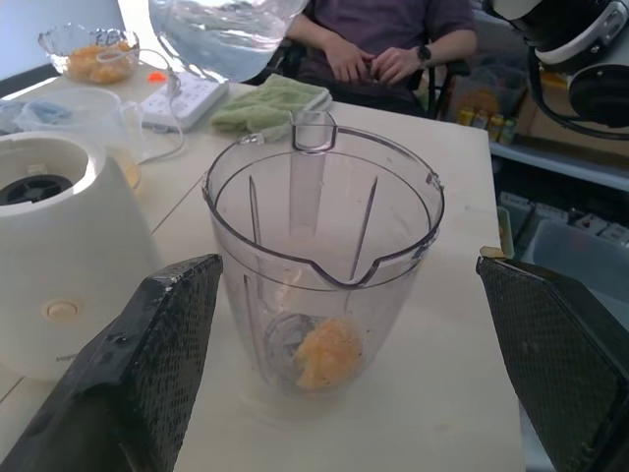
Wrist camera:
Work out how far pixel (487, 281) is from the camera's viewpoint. The distance between the camera and pixel (487, 281) comes out to 9.4 cm.
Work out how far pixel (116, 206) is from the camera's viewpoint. The distance between the camera and pixel (116, 206) comes out to 26.8 cm.
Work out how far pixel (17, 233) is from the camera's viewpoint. The distance between the camera and pixel (17, 233) comes out to 22.3 cm.
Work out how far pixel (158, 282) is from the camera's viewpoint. The distance between the camera and pixel (158, 282) comes out to 7.2 cm.
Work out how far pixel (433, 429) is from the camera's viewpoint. The distance between the camera and pixel (433, 429) comes out to 28.6 cm.
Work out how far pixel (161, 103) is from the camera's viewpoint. The distance between the camera and pixel (161, 103) comes out to 59.5 cm.
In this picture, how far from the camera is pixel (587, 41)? Pixel (587, 41) lies at roughly 28.1 cm from the camera.
